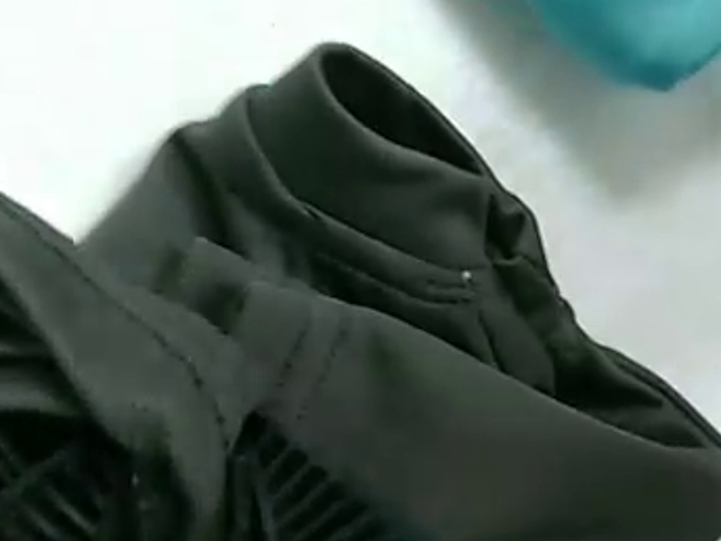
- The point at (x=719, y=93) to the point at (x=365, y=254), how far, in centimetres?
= 8.8
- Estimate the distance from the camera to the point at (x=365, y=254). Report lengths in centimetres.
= 17.4
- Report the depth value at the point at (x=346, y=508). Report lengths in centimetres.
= 10.5
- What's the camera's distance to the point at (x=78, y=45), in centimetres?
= 20.4
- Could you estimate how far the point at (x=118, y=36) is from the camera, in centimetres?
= 20.4
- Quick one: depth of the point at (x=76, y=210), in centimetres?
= 20.1
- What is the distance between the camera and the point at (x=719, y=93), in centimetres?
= 20.9
